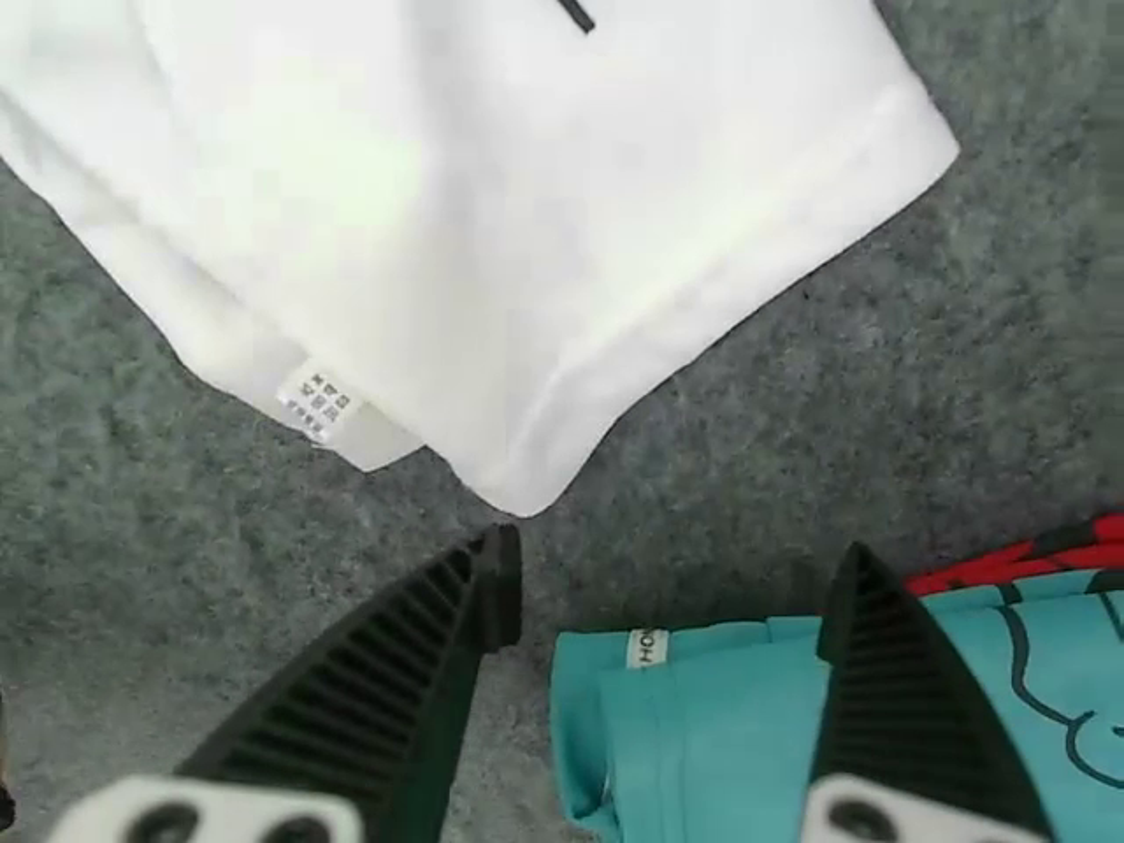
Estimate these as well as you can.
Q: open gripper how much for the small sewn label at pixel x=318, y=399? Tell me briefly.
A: roughly 1.6 centimetres
